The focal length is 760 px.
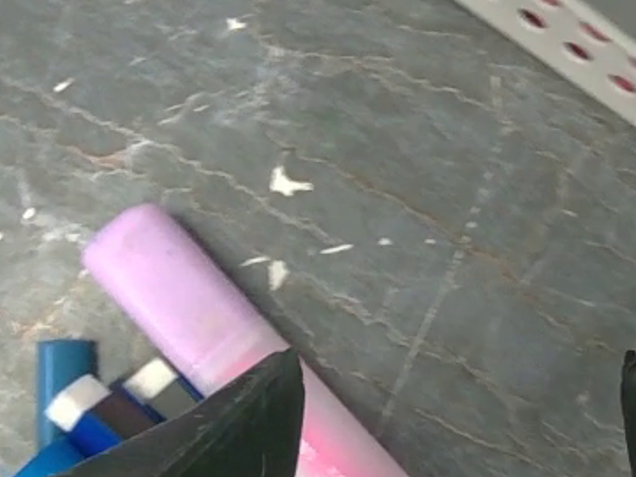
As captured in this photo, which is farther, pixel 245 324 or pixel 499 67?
pixel 499 67

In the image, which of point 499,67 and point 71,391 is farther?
point 499,67

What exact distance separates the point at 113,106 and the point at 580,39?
4.89 inches

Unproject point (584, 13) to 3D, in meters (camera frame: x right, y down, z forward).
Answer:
(0.061, -0.052, 0.169)

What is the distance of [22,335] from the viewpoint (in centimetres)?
21.3

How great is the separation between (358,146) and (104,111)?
0.067 meters

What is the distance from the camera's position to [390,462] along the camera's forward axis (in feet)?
0.638

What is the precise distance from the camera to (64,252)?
8.46 inches

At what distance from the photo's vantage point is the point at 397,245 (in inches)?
8.34

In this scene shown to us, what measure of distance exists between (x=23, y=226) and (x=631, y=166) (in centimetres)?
16.7

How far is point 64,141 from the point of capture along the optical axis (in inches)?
8.61

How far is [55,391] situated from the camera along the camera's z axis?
0.202 meters

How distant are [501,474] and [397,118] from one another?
10.4 centimetres

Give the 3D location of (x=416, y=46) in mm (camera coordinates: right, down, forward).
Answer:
(29, -55, 219)

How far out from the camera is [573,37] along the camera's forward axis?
0.612 feet

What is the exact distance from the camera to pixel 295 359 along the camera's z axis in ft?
0.466

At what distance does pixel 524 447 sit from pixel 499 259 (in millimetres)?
53

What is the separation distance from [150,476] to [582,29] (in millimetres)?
146

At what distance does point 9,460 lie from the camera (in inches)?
8.22

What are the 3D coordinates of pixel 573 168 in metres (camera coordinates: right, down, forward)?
(0.074, -0.021, 0.213)

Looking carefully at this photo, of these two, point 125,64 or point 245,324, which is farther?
point 125,64
